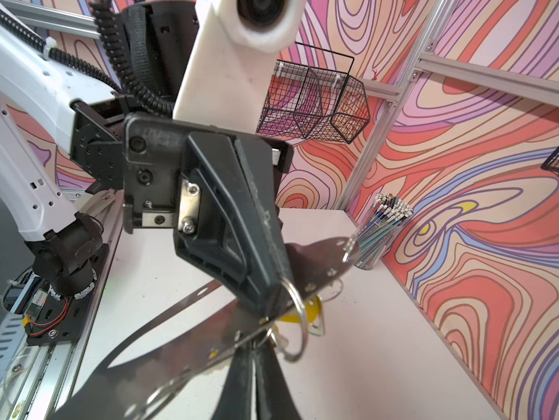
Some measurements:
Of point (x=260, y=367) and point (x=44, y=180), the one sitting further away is point (x=44, y=180).
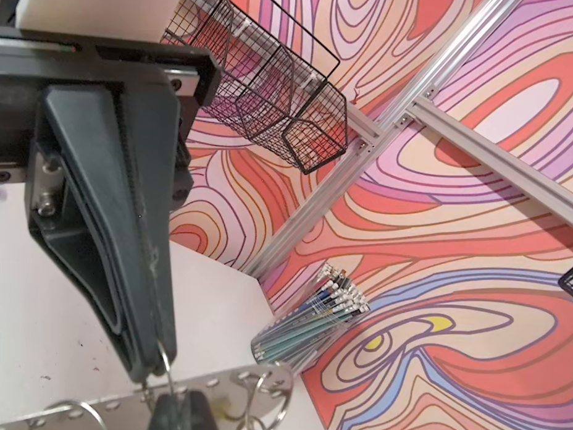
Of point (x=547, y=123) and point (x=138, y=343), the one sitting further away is point (x=547, y=123).
